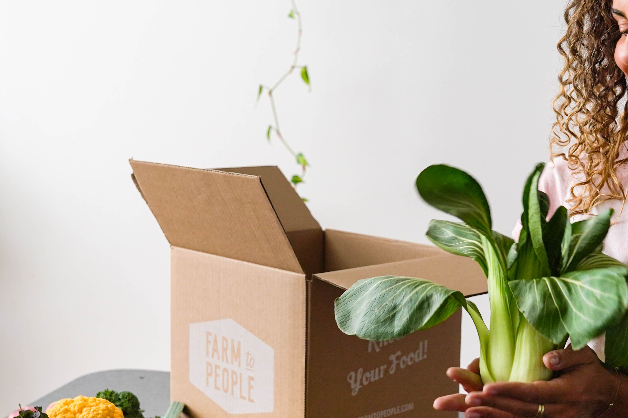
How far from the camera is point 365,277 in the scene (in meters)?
1.13

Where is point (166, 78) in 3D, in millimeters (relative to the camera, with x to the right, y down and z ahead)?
(-430, -383, 2478)

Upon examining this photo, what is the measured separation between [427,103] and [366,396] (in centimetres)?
120

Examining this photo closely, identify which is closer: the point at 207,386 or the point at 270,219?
the point at 270,219

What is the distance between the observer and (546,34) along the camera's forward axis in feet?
6.98

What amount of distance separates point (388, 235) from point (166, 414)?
1.15 metres

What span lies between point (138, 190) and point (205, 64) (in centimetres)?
94

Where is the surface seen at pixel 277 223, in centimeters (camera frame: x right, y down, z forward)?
(-5, 2, 109)

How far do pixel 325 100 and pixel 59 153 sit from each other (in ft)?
2.85

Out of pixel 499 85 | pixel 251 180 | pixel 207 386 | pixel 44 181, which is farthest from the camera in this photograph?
pixel 44 181

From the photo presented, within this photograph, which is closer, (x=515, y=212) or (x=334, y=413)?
(x=334, y=413)

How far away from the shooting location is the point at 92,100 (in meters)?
2.56

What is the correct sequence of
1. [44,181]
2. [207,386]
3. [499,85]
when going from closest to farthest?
1. [207,386]
2. [499,85]
3. [44,181]

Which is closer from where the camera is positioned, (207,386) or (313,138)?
(207,386)

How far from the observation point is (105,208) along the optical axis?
259 cm

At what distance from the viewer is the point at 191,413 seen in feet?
4.41

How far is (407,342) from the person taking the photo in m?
1.25

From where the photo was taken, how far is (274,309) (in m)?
1.17

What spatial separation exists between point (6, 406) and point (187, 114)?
114 centimetres

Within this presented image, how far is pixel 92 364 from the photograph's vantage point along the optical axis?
2668mm

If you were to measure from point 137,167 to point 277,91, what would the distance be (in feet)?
3.74

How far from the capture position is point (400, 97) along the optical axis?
7.44 ft

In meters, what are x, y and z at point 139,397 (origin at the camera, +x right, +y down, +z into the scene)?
(-0.35, 0.37, 1.68)
